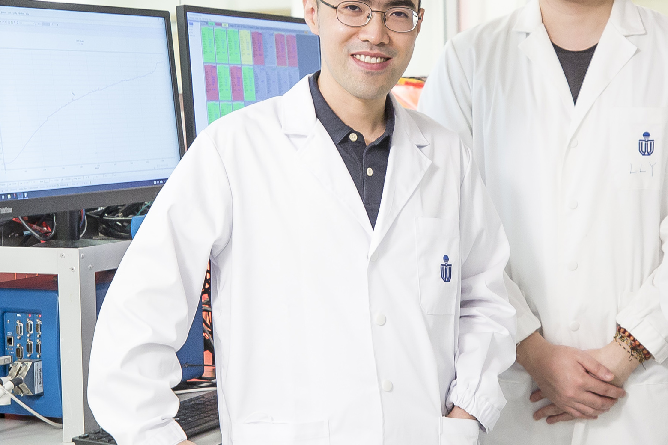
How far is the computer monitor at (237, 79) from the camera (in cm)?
215.0
